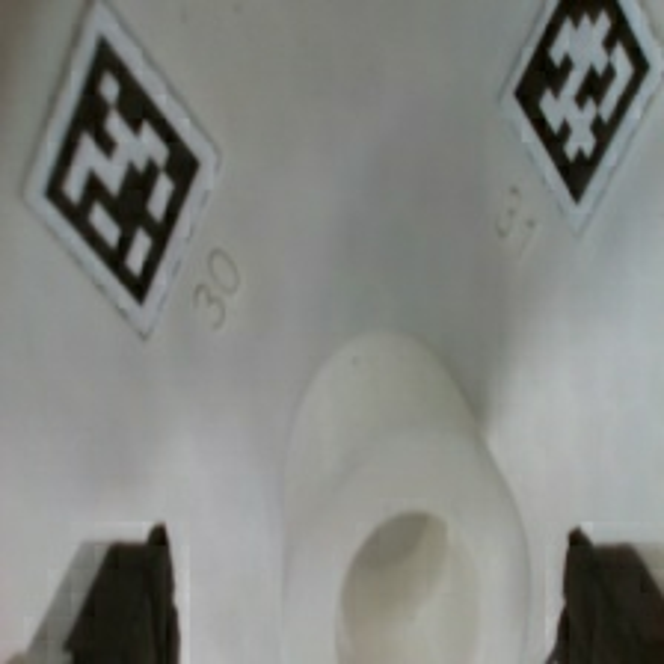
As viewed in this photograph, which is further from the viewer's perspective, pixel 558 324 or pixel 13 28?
pixel 558 324

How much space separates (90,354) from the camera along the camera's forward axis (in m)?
0.092

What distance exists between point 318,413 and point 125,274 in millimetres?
40

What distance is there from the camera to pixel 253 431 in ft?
0.323

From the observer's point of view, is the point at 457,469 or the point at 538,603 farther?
the point at 538,603

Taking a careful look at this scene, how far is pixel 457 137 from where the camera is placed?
0.091 meters

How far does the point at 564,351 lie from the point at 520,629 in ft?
0.125

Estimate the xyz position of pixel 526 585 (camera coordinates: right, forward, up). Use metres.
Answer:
(0.033, 0.081, -0.025)

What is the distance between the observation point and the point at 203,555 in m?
0.103

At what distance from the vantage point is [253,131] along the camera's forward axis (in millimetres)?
87

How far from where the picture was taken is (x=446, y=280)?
0.096m

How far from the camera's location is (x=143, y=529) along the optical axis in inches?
3.95

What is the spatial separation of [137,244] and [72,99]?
17 millimetres

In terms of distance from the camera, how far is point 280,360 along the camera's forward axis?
0.096 meters

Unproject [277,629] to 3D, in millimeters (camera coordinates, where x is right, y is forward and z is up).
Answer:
(-14, 109, -40)

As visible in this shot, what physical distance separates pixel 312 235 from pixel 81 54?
44 millimetres

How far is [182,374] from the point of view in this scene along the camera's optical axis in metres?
0.094

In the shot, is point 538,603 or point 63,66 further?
point 538,603

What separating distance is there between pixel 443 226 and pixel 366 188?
0.054ft

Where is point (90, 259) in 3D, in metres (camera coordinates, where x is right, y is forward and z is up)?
(-0.046, 0.088, 0.007)
